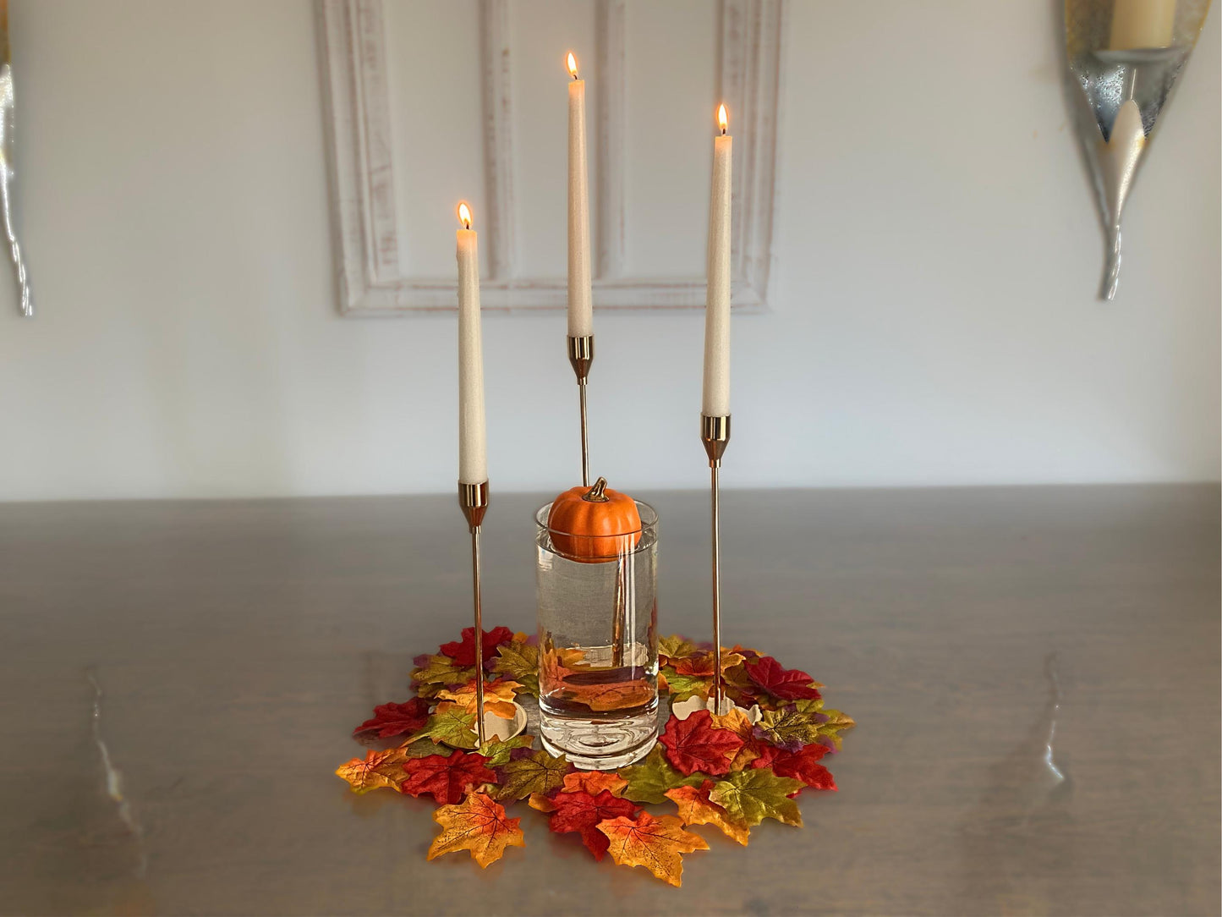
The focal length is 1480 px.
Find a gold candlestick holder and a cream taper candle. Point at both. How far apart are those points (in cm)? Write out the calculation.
Gold candlestick holder: pixel (715, 453), depth ≈ 125.1 cm
Cream taper candle: pixel (717, 279), depth ≈ 120.1 cm
Offset in the image plane ≈ 14.1 cm
Depth offset = 125.1 - 120.1 = 5.0 cm
Total distance = √(offset in the image plane² + depth offset²) = √(14.1² + 5.0²) = 15.0 cm
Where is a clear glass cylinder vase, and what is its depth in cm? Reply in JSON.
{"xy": [596, 641], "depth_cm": 120.6}
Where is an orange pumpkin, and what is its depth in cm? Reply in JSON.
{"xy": [594, 524], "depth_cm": 118.5}
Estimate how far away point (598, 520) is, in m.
1.185
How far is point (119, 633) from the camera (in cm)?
153.7
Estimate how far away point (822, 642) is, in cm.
149.9
